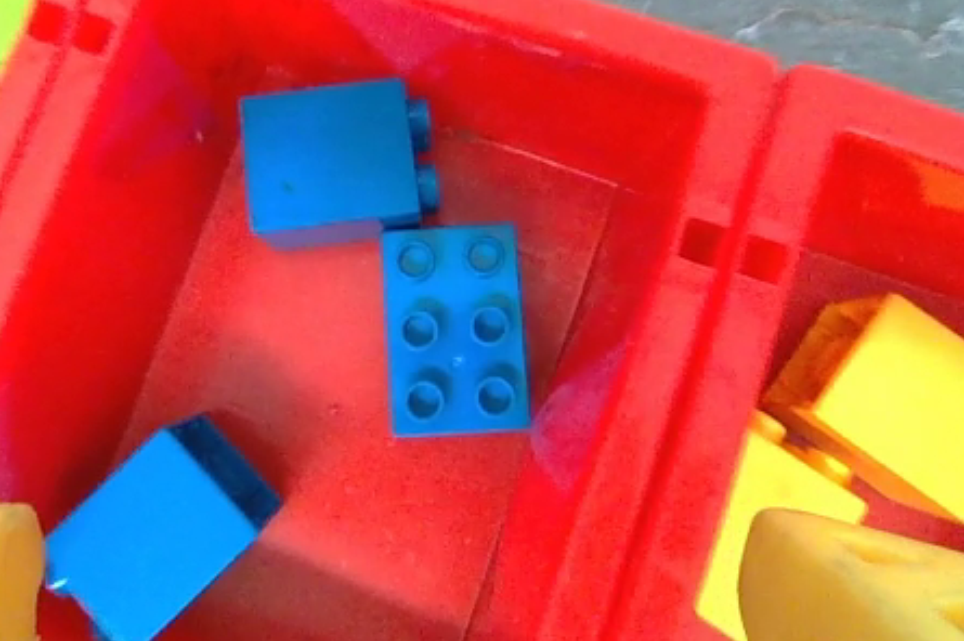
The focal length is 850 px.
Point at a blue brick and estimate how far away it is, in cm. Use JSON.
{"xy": [458, 362], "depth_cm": 19.4}
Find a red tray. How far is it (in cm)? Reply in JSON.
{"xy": [423, 607], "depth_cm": 20.5}
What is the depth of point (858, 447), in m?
0.173
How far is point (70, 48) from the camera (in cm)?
15.0
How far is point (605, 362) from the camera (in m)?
0.155
